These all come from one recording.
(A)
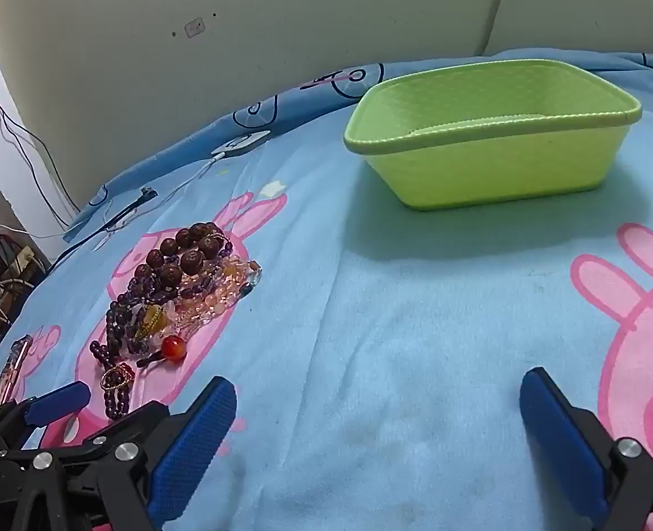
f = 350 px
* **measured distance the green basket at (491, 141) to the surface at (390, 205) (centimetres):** 8.5
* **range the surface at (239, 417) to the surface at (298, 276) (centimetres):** 8.4
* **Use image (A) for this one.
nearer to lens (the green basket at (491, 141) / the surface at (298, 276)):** green basket at (491, 141)
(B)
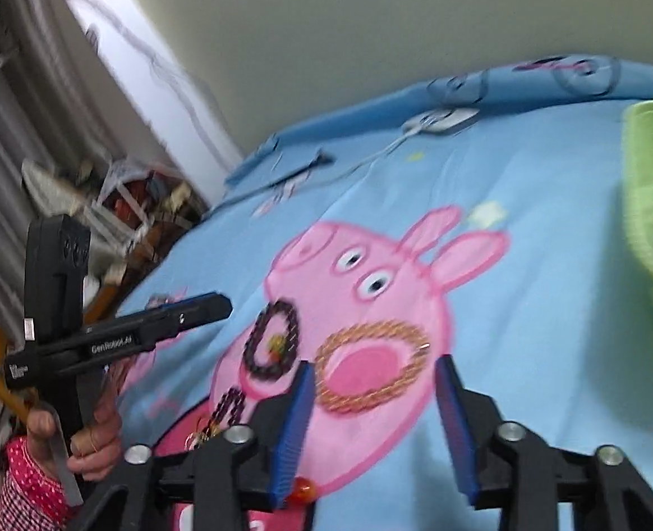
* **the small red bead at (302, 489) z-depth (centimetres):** 13.7
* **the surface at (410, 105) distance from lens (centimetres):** 41.3
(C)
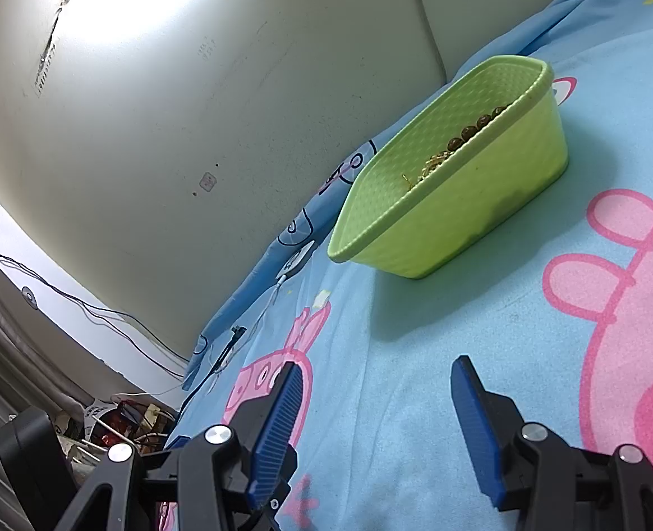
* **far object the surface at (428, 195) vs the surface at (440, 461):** surface at (428, 195)
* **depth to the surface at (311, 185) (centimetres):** 52.6
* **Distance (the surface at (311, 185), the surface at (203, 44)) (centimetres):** 28.6
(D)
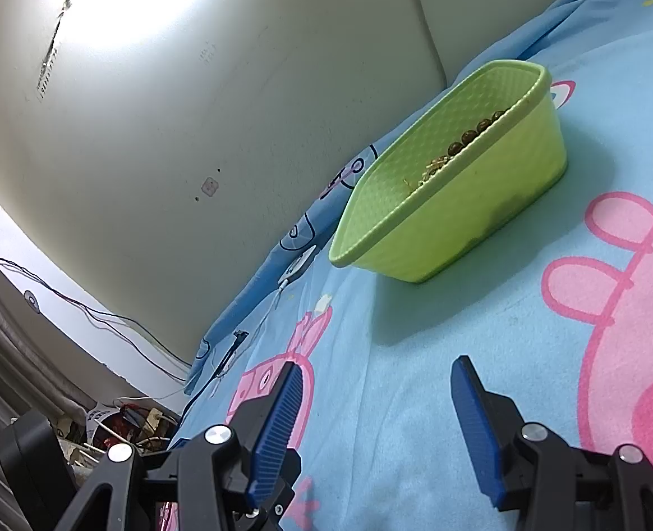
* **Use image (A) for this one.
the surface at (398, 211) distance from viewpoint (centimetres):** 20.3
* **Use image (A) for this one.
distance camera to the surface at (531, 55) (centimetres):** 29.5
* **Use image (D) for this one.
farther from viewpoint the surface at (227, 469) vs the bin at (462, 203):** bin at (462, 203)
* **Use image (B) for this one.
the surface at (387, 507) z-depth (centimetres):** 11.7
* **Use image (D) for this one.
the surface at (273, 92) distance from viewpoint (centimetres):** 44.8
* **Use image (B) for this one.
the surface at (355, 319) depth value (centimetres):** 21.5
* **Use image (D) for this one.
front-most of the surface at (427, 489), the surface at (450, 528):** surface at (450, 528)
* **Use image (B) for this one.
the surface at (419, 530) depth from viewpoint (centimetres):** 10.2
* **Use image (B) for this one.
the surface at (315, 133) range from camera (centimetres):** 57.4
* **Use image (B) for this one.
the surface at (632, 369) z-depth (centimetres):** 9.4
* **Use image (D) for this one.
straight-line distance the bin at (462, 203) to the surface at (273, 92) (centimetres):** 38.7
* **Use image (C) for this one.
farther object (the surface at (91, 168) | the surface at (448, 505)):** surface at (91, 168)
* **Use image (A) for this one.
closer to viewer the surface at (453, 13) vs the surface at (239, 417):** surface at (239, 417)
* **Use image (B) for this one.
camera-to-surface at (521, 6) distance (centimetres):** 23.9
